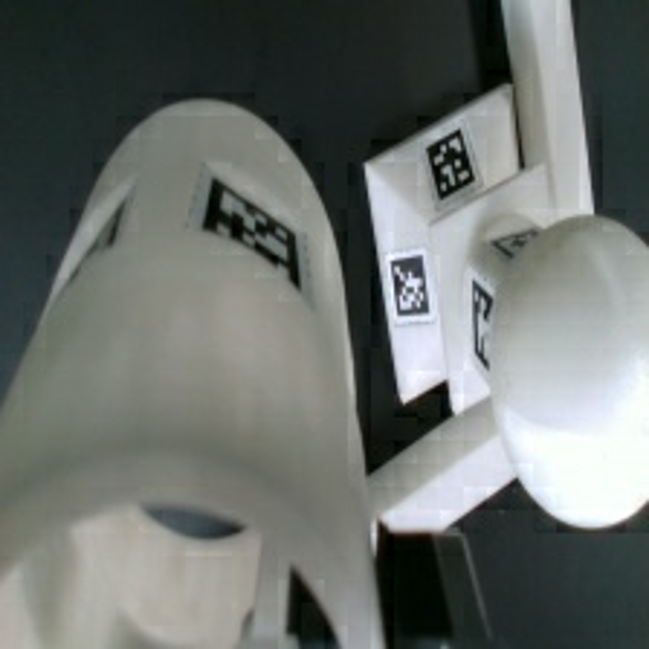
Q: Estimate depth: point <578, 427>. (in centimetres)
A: 14 centimetres.
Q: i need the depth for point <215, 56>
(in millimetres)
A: 248 millimetres.
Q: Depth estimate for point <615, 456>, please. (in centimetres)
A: 14 centimetres.
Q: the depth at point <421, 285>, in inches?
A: 10 inches.
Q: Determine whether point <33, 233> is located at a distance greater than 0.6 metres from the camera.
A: No.
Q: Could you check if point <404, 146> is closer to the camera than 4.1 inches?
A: No.
